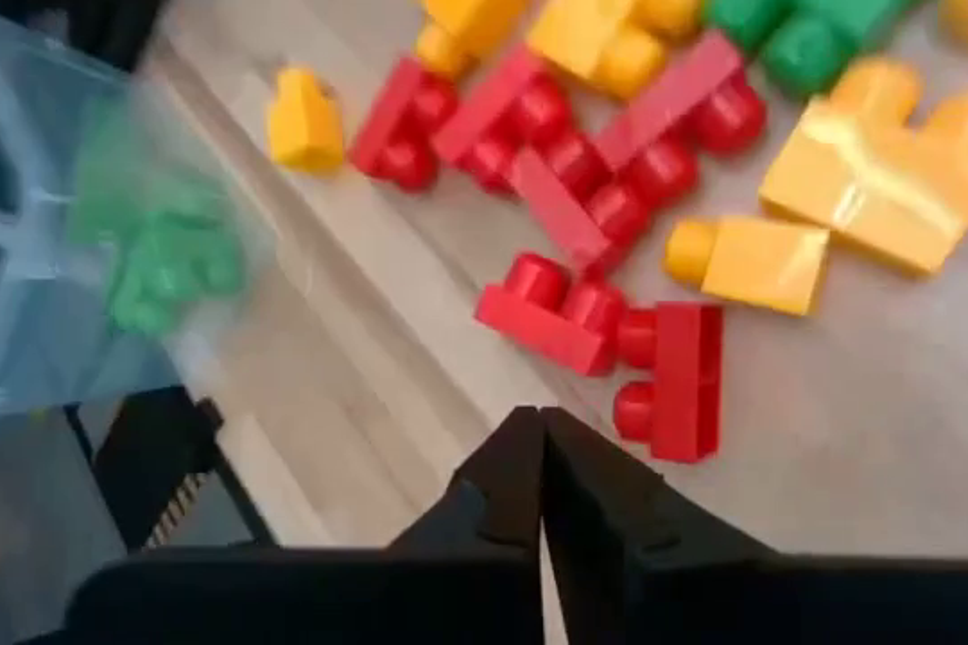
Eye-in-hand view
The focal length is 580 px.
What do the fingertips have to move, sideways, up/down and forward/back, to reach the yellow block at pixel column 893, row 185?
Answer: right 12.6 centimeters, then up 3.2 centimeters, then forward 10.2 centimeters
In the wrist cam view, is the green block at pixel column 805, row 54 up or down from where the gripper points, and by how much?
Answer: up 7.5 centimeters
Looking at the gripper, is the green block at pixel column 805, row 54 off to its left or its right?
Answer: right
need to line the fingers up with the red block at pixel column 560, row 319, which way, left or right?
Answer: right
how far forward along the approach axis is the green block at pixel column 805, row 54 relative to the finger tips
Answer: 13.6 centimeters
How far ahead of the fingertips is the red block at pixel column 560, row 319, measured along the gripper's pointing direction?
Answer: 14.1 centimeters
